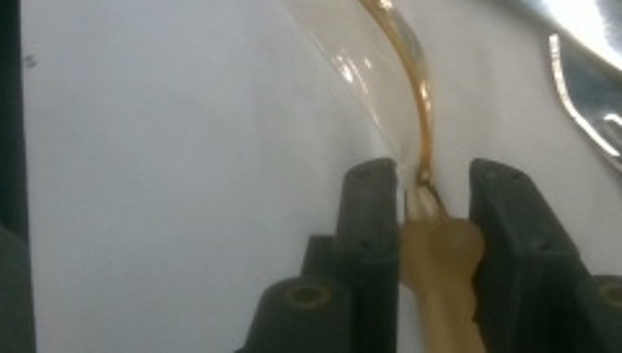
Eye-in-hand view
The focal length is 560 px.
(1) What's the range from the camera to pixel column 99, row 240? A rough figure will do.
Solution: 13 cm
(2) Give me the depth of pixel column 553, row 144. A rough figure will do.
Solution: 12 cm
(3) How far back from the lens is pixel column 55, row 102? A rough figure will do.
Solution: 14 cm
(4) Let me check the distance from pixel column 553, row 144 to pixel column 527, row 55. A rough figure will do.
Solution: 2 cm
